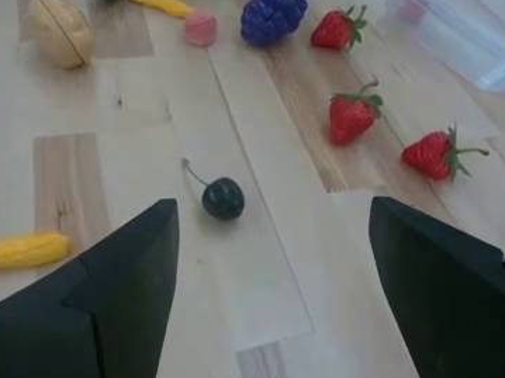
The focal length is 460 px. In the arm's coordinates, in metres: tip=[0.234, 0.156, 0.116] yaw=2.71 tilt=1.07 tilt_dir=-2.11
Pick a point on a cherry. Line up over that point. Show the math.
Cherry: at (222, 197)
Where the gripper would land: (196, 367)
Error right in the picture ~ 0.009 m
Error up in the picture ~ 0.086 m
Picture right, in the arm's axes = (cos(yaw), sin(yaw)) = (cos(2.71), sin(2.71)) = (-0.908, 0.418)
Picture up, in the arm's axes = (-sin(yaw), cos(yaw)) = (-0.418, -0.908)
Move = error right * picture right + error up * picture up = 0.009 * (-0.908, 0.418) + 0.086 * (-0.418, -0.908) = (-0.044, -0.074) m
New position = tip + move = (0.234, 0.156) + (-0.044, -0.074) = (0.190, 0.082) m
Distance to move = sqrt((-0.044)**2 + (-0.074)**2) = 0.086 m
Lined up before the move (within 0.02 m)? 0.086 >= 0.02, so no
